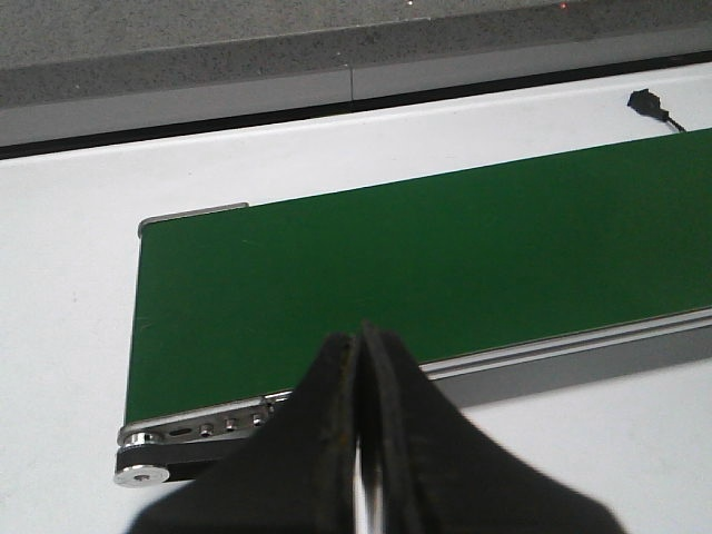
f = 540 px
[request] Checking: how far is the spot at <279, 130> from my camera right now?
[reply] 56.4 centimetres from the camera.
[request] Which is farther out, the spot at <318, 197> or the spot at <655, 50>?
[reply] That's the spot at <655, 50>.
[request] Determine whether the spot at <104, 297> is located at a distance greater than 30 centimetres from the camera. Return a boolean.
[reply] True
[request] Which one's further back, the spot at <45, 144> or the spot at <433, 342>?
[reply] The spot at <45, 144>, by depth.
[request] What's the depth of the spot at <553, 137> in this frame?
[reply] Close to 53.5 centimetres.
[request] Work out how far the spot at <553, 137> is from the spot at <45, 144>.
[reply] 50.8 centimetres
